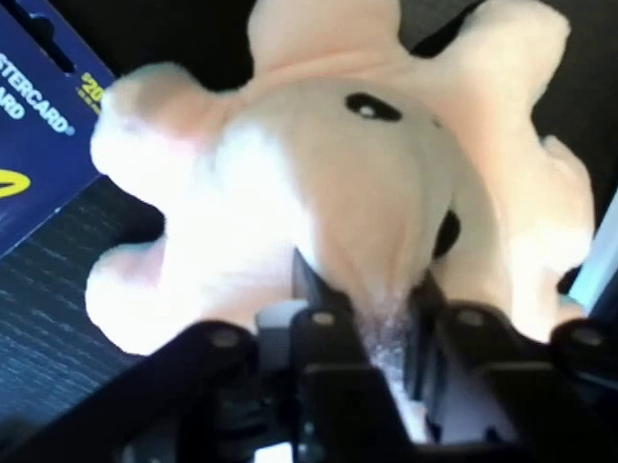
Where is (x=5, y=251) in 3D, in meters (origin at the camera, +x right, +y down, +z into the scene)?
(-0.108, 0.007, 0.240)

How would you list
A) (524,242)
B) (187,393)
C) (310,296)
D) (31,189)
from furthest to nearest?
(31,189) > (524,242) > (310,296) > (187,393)

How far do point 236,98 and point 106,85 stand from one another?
0.196ft

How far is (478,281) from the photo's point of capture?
0.158 meters

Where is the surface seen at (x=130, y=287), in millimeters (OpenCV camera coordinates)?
(-53, 17, 203)

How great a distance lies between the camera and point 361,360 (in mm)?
119

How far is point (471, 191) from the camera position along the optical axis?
16.5cm

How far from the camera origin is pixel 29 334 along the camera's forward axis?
0.844ft

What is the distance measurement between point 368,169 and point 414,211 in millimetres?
13

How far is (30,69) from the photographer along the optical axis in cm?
21.6

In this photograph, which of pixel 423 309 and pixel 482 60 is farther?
pixel 482 60

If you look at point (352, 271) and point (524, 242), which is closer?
point (352, 271)

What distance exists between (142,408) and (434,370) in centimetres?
6.1

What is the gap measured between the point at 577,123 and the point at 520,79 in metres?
0.065

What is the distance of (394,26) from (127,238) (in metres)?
0.116

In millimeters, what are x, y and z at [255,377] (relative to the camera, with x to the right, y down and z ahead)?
(-9, 25, 121)

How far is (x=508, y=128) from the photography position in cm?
18.5

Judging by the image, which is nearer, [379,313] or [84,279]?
[379,313]

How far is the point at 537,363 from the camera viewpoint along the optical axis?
11.4 cm

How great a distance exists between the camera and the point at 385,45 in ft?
0.636

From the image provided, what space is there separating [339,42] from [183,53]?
58 millimetres

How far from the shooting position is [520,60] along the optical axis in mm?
194

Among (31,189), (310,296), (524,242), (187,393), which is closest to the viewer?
(187,393)
